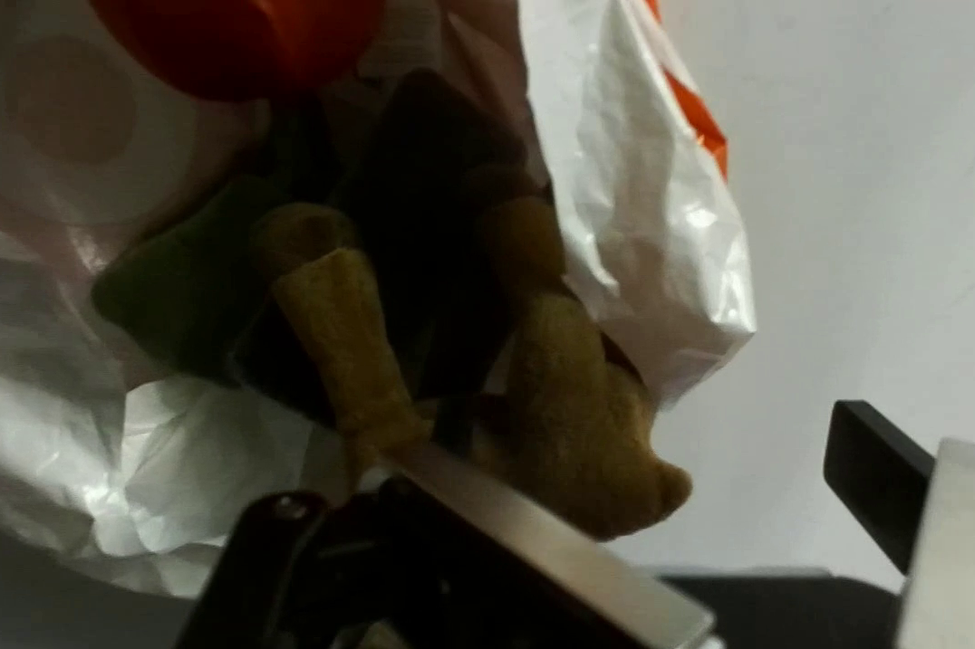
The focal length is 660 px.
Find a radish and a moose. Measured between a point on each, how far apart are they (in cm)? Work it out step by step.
Radish: pixel (251, 44), depth ≈ 18.1 cm
Moose: pixel (568, 406), depth ≈ 16.9 cm
Gap in the image plane ≈ 13.0 cm
Depth gap = 18.1 − 16.9 = 1.2 cm
Straight-line distance = √(gap in the image plane² + depth gap²) = √(13.0² + 1.2²) = 13.1 cm
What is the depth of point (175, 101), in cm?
25.1
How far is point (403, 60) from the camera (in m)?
0.227
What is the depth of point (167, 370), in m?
0.256
